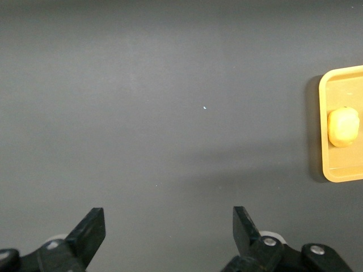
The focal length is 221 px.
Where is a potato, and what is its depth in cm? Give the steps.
Position in the image: (343, 126)
Edges: (343, 107), (343, 147)
Span in the image = 147 - 107 = 40 px
Physical span ≈ 8.9 cm
Depth = focal length * physical span / span in the image = 221 * 8.9 / 40 = 49.2 cm
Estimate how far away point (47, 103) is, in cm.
51.3
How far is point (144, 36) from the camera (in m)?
0.490
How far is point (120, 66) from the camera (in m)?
0.499
